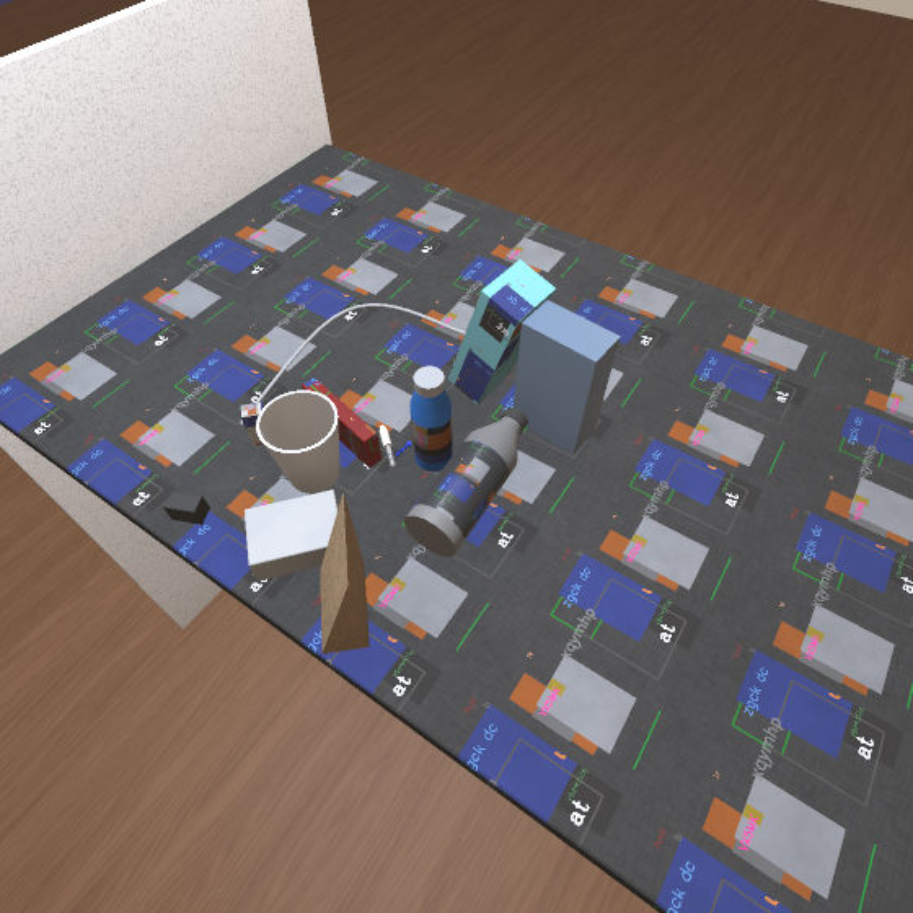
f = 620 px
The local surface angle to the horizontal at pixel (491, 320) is 90°.
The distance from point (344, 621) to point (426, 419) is 213 millimetres.
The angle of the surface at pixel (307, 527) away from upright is 90°.
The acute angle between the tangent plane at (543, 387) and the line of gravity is 0°.
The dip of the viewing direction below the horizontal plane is 54°.
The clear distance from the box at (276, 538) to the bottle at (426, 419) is 100 millimetres.
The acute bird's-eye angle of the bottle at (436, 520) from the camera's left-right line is 58°.
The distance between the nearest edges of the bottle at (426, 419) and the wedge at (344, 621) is 130 millimetres.
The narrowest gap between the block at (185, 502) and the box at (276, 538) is 54 millimetres.
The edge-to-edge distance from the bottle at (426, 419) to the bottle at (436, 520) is 11 millimetres.
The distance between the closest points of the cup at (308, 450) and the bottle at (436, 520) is 101 millimetres.
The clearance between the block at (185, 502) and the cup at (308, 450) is 84 millimetres.
